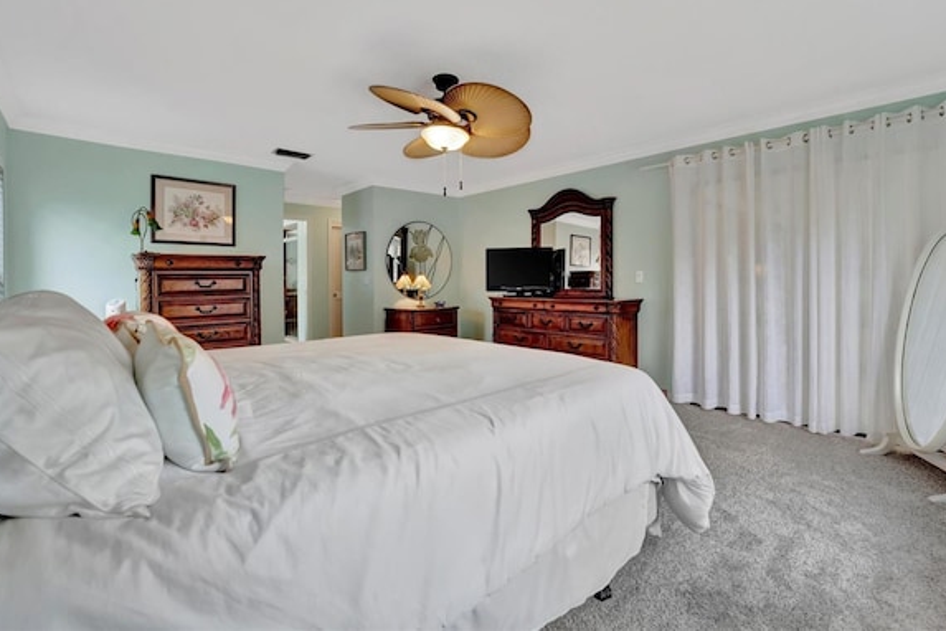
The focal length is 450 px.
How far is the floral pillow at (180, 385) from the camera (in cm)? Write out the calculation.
Edges: (153, 317), (215, 471)
Actual size: about 34.8 cm
Size in pixels = sqrt((215 - 153)^2 + (471 - 317)^2) = 166 px
Depth = focal length * actual size / size in pixels = 450 * 34.8 / 166 = 94.3 cm
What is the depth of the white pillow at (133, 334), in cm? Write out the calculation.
Edges: (122, 344), (166, 319)
Actual size: about 15.1 cm
Size in pixels = sqrt((166 - 122)^2 + (344 - 319)^2) = 51 px
Depth = focal length * actual size / size in pixels = 450 * 15.1 / 51 = 133.2 cm
